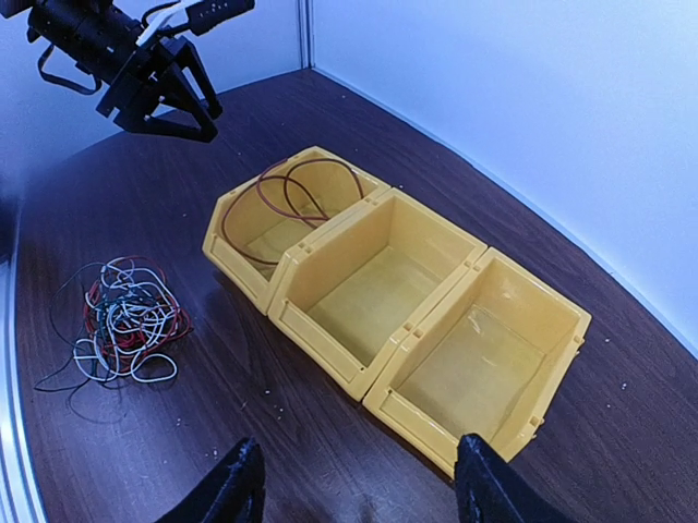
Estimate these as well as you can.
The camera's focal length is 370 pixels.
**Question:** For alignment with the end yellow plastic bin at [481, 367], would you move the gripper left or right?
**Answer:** Right.

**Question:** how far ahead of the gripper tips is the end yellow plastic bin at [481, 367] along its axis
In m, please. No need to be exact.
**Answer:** ~0.20 meters.

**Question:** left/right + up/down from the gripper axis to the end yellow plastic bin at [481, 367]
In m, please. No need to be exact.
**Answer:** 0.12 meters to the right, 0.14 meters down.

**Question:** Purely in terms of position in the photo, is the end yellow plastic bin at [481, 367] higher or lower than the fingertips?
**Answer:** Higher.

